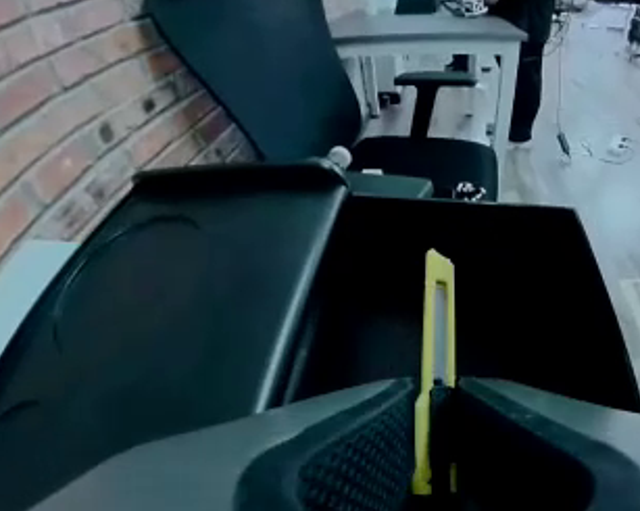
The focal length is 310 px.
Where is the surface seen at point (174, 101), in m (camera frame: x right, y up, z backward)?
(-0.321, 0.307, -0.634)

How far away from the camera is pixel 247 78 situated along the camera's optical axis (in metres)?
0.641

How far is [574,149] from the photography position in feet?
4.140

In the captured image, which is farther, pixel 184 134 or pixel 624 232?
pixel 624 232

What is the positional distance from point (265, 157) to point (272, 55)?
249mm

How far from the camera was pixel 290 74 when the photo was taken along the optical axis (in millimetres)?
726

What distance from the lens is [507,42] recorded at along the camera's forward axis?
0.689 metres

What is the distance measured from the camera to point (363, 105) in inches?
78.57

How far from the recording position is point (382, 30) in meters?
0.904

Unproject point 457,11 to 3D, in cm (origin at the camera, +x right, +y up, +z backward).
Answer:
(50.7, 104.9, -101.6)

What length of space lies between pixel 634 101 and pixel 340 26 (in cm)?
233.8

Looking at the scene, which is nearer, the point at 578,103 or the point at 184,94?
the point at 184,94

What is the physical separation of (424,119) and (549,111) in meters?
1.443

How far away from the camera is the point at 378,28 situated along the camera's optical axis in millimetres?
947

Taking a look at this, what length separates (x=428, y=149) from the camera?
0.848 metres

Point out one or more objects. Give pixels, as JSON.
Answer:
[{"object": "open black box", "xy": [497, 290]}]

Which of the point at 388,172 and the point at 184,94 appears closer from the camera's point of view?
the point at 184,94

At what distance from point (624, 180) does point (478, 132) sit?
894 mm
